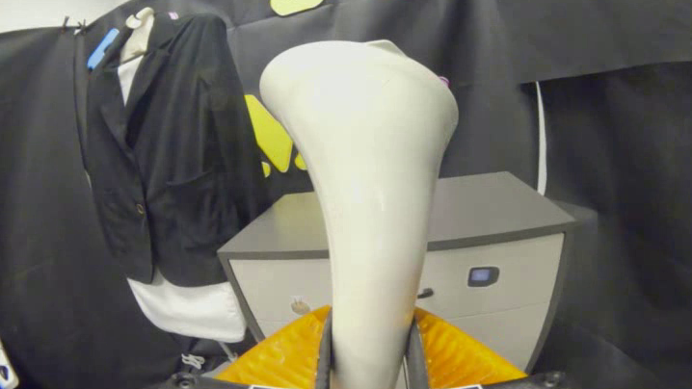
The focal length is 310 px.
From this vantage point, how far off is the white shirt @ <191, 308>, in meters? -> 0.575 m
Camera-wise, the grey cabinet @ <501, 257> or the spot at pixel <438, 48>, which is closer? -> The grey cabinet @ <501, 257>
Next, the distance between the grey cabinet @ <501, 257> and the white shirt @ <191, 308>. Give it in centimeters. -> 61.6 cm
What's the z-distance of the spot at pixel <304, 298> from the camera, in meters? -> 0.449 m
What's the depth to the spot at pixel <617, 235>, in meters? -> 0.531 m
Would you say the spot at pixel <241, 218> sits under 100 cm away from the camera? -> Yes
